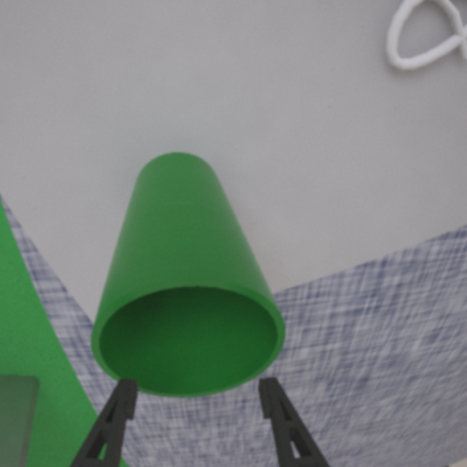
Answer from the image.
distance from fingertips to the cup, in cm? Around 5.2 cm to the cup.
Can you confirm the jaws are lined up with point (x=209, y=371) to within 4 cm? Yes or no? Yes.
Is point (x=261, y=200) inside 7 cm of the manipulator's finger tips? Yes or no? No.
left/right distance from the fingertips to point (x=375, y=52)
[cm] 9.4 cm to the right, approximately.
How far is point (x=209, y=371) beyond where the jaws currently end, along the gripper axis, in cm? Something like 2.6 cm.
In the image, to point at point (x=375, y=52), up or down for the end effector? Camera frame says up.
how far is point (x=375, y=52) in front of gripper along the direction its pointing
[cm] Approximately 9.7 cm.
